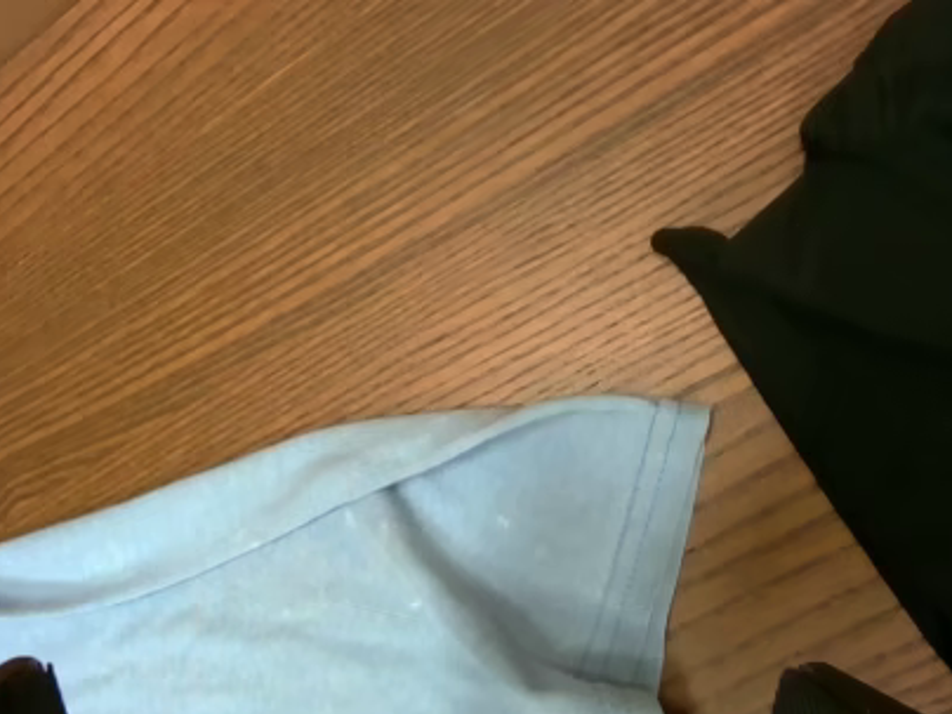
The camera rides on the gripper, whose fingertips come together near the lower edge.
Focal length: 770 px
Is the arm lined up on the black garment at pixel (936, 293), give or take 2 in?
no
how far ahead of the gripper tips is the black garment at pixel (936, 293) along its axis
around 132 mm
